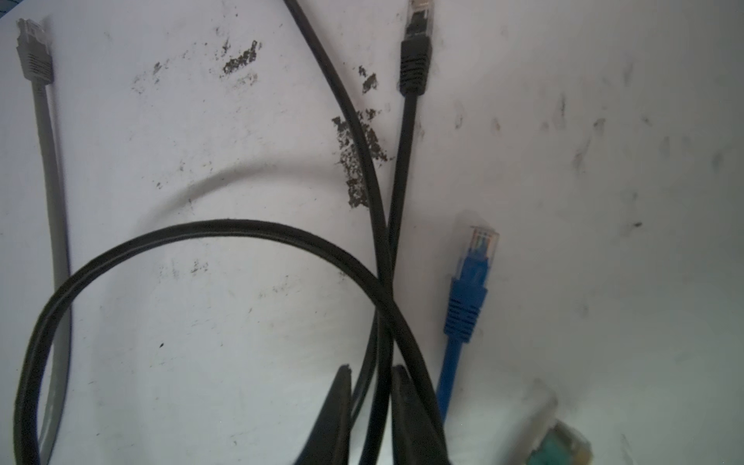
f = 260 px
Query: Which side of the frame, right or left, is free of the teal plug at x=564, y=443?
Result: left
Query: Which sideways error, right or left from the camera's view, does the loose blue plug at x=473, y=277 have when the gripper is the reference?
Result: right
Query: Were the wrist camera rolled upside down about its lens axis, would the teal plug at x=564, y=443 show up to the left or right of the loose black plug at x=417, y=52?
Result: left
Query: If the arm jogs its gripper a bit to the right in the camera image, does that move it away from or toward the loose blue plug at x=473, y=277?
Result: toward
